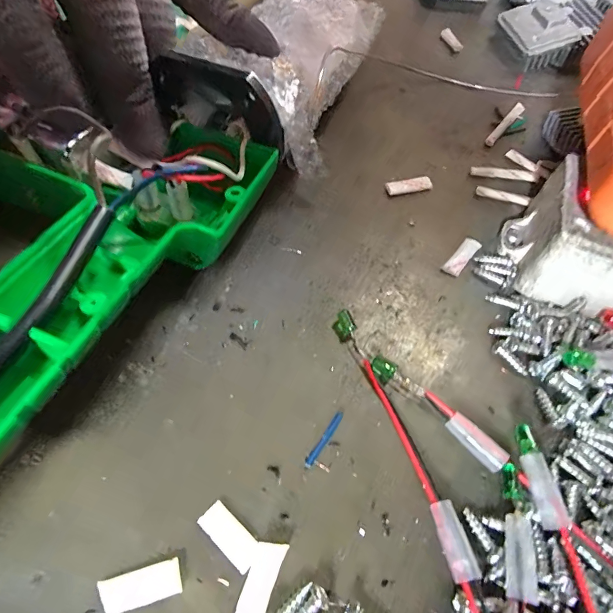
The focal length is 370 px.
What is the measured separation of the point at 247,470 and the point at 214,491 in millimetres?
10

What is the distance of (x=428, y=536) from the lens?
4.13 inches

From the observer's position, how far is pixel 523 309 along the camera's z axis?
0.455ft

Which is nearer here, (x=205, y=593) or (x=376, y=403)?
(x=205, y=593)

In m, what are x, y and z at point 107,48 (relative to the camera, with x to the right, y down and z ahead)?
(-0.064, -0.083, 0.121)

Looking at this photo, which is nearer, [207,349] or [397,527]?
[397,527]

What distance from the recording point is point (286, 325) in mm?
136

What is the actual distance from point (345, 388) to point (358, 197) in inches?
3.59

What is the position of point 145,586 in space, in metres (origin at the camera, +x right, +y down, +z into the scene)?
(-0.041, 0.071, 0.095)

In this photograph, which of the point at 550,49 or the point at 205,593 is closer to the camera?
the point at 205,593

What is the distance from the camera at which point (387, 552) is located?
0.10 m

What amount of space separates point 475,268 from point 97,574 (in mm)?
157

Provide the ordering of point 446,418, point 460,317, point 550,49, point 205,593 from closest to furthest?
point 205,593 < point 446,418 < point 460,317 < point 550,49

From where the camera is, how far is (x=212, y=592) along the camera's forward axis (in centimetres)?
9.6

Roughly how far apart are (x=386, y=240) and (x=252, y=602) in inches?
5.17

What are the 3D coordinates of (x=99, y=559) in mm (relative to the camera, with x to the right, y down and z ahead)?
(-53, 65, 96)

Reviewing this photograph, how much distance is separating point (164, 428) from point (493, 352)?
11.3 centimetres

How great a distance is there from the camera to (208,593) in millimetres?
96

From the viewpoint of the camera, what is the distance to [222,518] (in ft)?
0.34

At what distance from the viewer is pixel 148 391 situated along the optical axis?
0.12 m

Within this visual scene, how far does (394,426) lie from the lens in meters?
0.12

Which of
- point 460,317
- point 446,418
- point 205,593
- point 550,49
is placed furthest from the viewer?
point 550,49

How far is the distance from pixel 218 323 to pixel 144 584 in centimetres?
7.6
